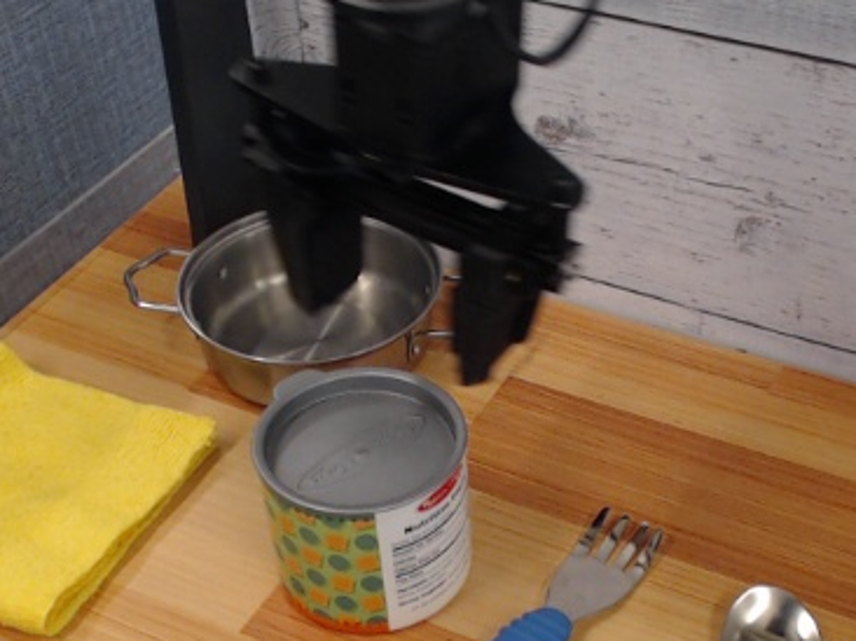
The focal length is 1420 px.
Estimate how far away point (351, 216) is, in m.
0.406
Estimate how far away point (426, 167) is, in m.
0.350
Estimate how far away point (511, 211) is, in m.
0.356
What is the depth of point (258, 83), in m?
0.372
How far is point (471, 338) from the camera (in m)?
0.378
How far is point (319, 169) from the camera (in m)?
0.380
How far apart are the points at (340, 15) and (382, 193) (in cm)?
6.0
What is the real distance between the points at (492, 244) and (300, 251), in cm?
6.6
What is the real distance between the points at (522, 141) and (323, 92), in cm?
5.5
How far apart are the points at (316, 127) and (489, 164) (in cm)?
4.7
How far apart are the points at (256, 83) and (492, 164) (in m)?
0.070
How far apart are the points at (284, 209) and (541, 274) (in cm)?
7.5
